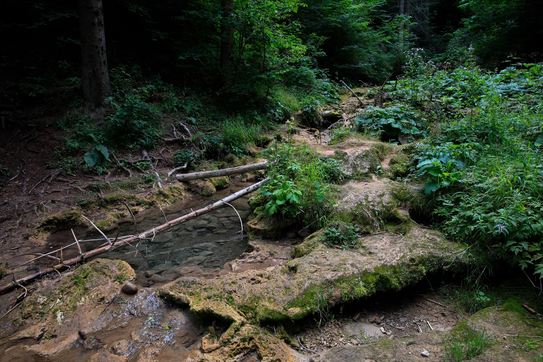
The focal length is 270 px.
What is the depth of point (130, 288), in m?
3.289
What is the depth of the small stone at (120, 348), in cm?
258.0
